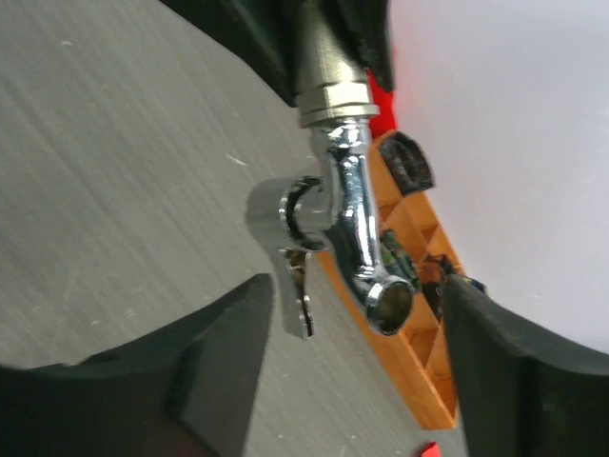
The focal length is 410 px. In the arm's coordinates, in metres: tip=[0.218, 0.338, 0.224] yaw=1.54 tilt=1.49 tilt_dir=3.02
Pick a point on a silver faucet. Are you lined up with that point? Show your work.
Silver faucet: pixel (312, 213)
Where the gripper would land if lowered vertically: (99, 373)
Error right in the picture ≈ -0.031 m (as if seen from straight overhead; perspective puts the point's pixel right of the landing spot)
Error up in the picture ≈ 0.009 m
Picture right, in the arm's axes = (cos(yaw), sin(yaw)) = (cos(1.54), sin(1.54)) = (0.031, 1.000)
Picture up, in the arm's axes = (-sin(yaw), cos(yaw)) = (-1.000, 0.031)
Move = error right · picture right + error up · picture up = -0.031 · (0.031, 1.000) + 0.009 · (-1.000, 0.031) = (-0.010, -0.031) m
New position = tip + move = (0.218, 0.338) + (-0.010, -0.031) = (0.208, 0.307) m
Length of the move = √((-0.010)² + (-0.031)²) = 0.033 m
Lined up (within 0.02 m)? 0.033 ≥ 0.02, so no
